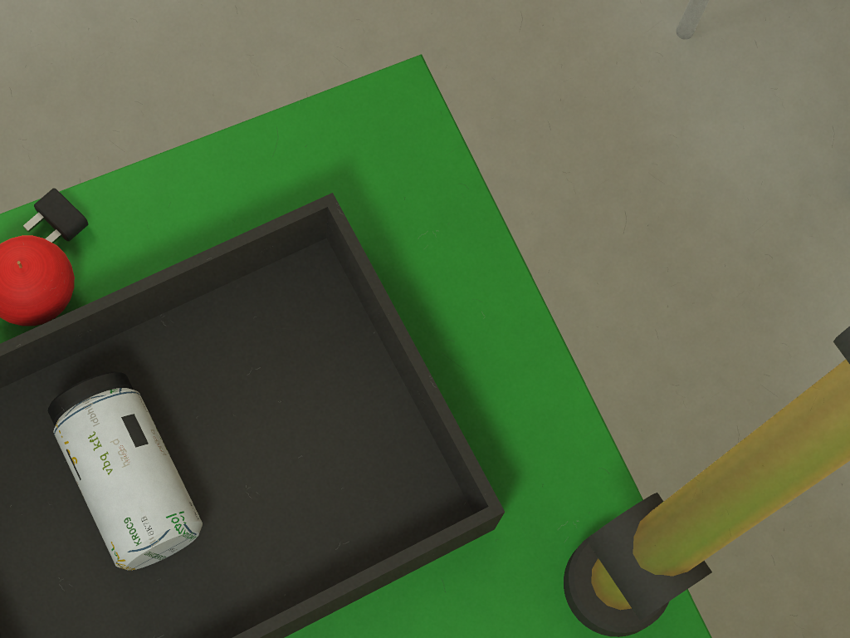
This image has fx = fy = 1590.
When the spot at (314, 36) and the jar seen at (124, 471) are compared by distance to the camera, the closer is the jar seen at (124, 471).
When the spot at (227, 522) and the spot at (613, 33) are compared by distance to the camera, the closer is the spot at (227, 522).
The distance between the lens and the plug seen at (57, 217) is 1.35 metres.
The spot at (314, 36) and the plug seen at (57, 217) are 1.20 metres apart.
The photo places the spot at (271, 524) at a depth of 1.30 metres.
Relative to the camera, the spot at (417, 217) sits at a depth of 1.39 metres.
